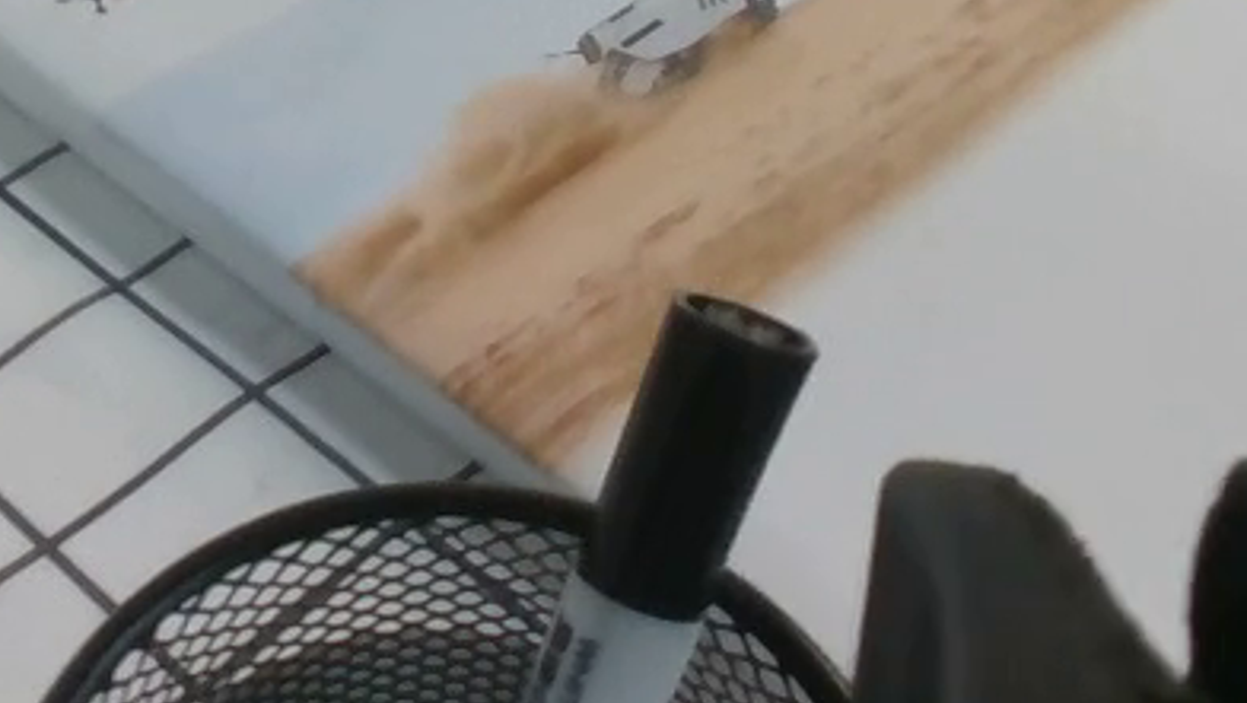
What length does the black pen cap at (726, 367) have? approximately 0.032 metres
